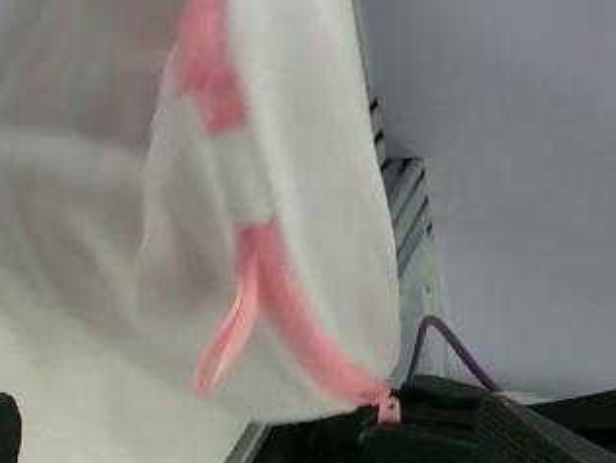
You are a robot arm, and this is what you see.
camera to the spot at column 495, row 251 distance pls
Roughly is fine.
About 76 centimetres.
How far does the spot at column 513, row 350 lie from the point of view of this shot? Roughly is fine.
About 83 centimetres.
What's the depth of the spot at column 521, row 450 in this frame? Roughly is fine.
About 13 centimetres.
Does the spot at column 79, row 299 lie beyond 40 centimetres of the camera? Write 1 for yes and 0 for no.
0
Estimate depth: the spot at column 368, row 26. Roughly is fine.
About 68 centimetres.
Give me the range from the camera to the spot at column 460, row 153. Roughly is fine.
About 72 centimetres.
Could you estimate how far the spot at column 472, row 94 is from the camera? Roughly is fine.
About 69 centimetres.
